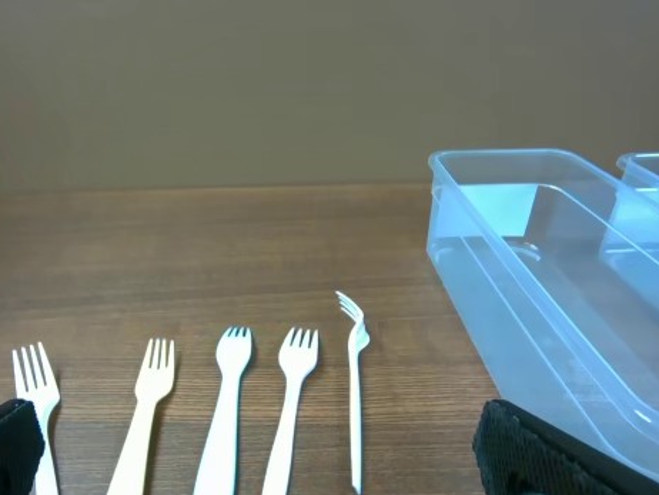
A stop to keep the white fork at (x=37, y=377) from being shoved away by the gripper should go on which side of the white fork at (x=37, y=377), right or left, in the camera's view?
=> left
To bring the white fork at (x=37, y=377) within the gripper's grasp, should the gripper travel toward the camera image's right side?
=> no
